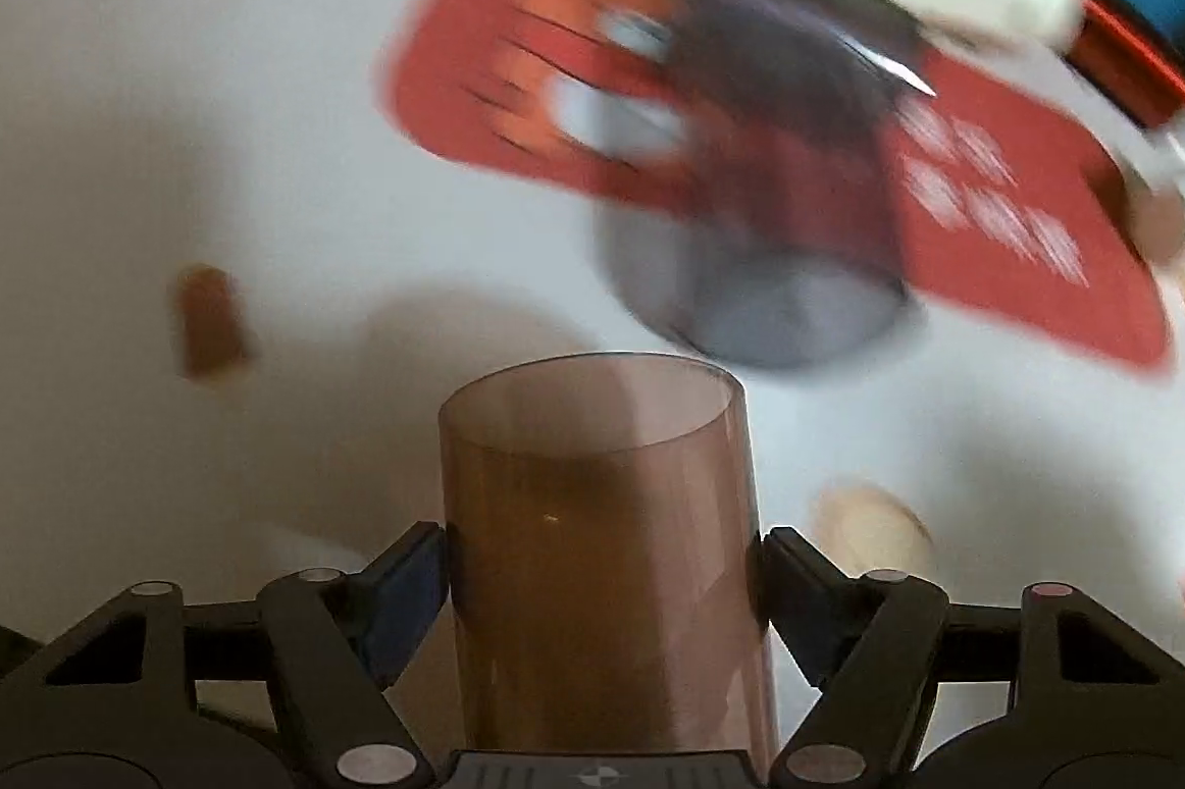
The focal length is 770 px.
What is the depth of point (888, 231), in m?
0.19
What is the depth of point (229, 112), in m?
0.23
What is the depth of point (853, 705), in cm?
6.9
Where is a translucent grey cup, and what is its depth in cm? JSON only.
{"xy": [770, 182], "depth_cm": 19.1}
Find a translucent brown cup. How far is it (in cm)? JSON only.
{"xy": [602, 519], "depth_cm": 11.8}
